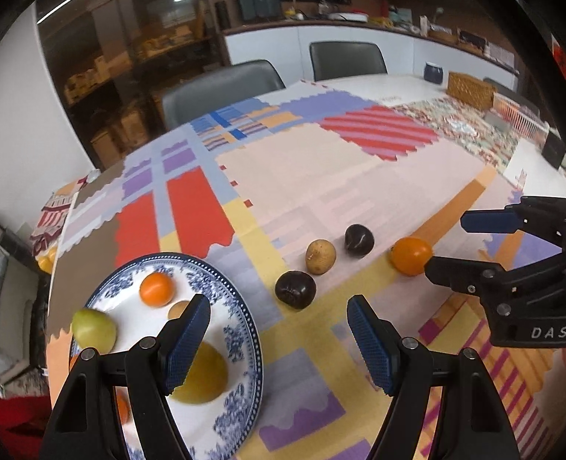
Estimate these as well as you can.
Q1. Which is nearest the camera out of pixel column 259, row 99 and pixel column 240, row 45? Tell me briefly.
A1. Pretty sure it's pixel column 259, row 99.

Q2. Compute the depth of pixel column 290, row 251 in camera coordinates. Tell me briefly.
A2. Approximately 208 millimetres.

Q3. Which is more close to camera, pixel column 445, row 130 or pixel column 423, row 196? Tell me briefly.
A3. pixel column 423, row 196

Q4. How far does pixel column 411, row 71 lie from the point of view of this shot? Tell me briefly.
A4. That's 1336 millimetres.

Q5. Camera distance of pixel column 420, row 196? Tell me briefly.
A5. Its depth is about 235 millimetres.

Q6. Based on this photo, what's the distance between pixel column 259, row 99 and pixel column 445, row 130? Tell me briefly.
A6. Just about 460 millimetres.

